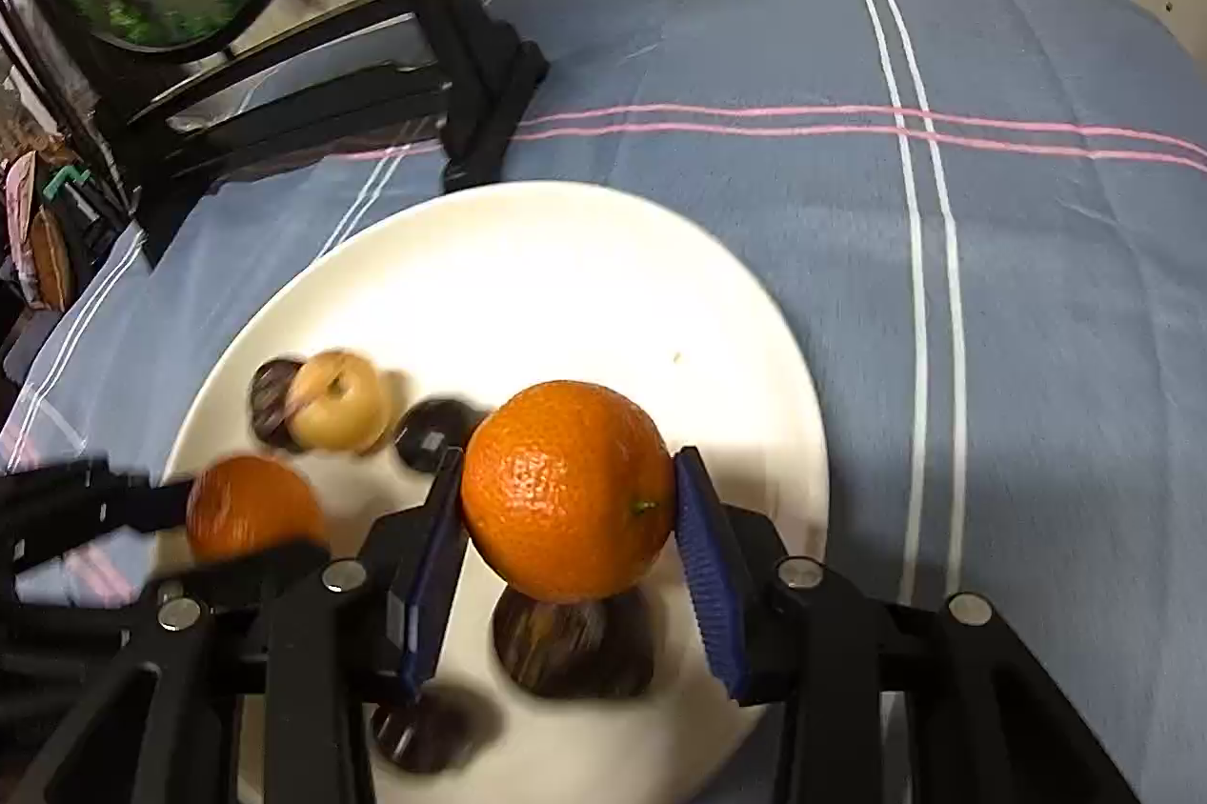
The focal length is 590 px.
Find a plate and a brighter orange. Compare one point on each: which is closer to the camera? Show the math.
Plate: pixel (485, 292), depth ≈ 24.2 cm
Brighter orange: pixel (570, 469), depth ≈ 9.7 cm
Compare the depths: 9.7 < 24.2
Answer: brighter orange
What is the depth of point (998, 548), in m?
0.121
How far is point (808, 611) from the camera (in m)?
0.067
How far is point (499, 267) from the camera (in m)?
0.242
